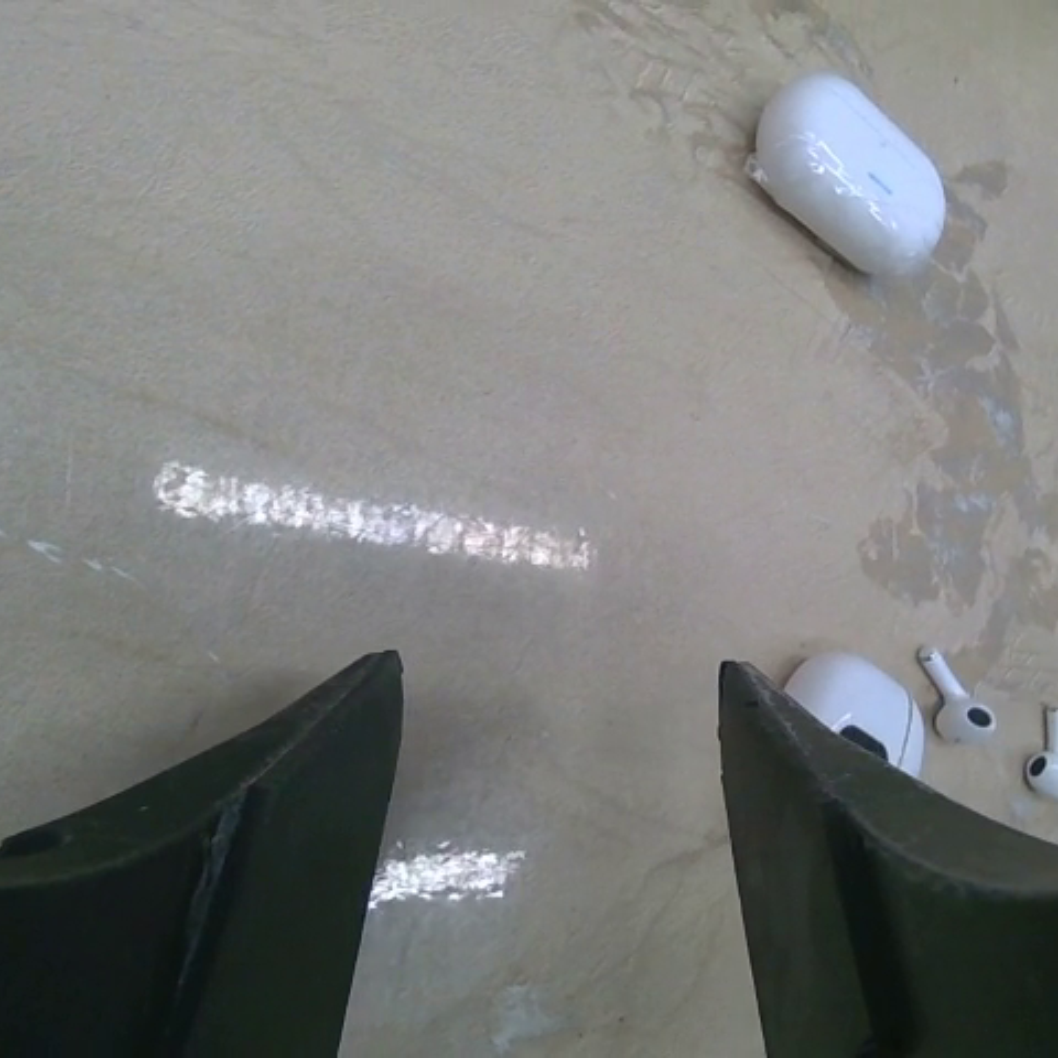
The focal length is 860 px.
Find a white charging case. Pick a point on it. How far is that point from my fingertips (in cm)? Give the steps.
Where the fingertips would meet: at (557, 678), depth ≈ 14.8 cm
White charging case: at (834, 159), depth ≈ 22.9 cm
Ahead = object depth − fingertip depth = 22.9 − 14.8 = 8.1 cm
Right of the fingertips ≈ 7.0 cm
Down from the fingertips ≈ -12.5 cm
Straight-line distance = √(ahead² + right² + down²) = √(8.1² + 7.0² + (-12.5)²) = 16.5 cm
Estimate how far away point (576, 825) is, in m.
0.196
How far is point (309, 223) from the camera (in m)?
0.175
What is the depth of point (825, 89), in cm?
22.9
